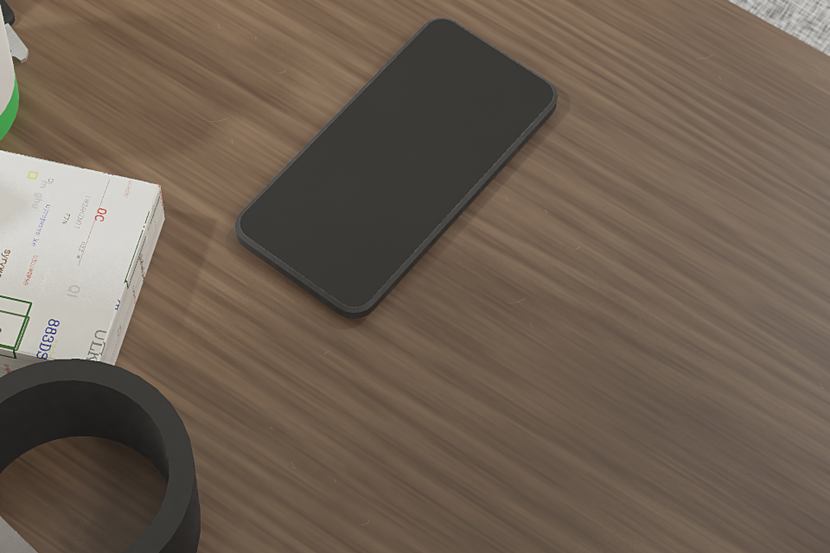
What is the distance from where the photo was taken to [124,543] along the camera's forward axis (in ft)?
2.620

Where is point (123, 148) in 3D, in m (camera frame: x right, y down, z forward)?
(-0.123, -0.054, 0.888)

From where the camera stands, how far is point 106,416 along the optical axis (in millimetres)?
801

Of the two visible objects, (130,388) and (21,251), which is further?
(21,251)

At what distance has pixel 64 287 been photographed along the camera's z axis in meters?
0.821

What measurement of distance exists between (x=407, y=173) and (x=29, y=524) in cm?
21.3

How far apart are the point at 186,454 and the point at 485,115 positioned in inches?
8.54

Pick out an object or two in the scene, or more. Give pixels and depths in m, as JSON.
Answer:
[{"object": "phone", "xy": [396, 167], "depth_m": 0.878}]

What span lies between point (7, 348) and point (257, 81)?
0.175 metres

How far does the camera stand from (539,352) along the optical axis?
0.846m

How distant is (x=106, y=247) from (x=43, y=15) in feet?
0.467

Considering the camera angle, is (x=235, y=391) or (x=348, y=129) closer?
(x=235, y=391)

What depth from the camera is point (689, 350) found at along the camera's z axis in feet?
2.787

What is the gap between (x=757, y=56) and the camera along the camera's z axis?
92.4cm

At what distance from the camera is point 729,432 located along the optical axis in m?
0.832

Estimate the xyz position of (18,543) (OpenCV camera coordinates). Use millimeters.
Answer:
(-112, 76, 595)

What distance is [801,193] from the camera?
889 millimetres

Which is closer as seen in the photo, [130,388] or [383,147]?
[130,388]
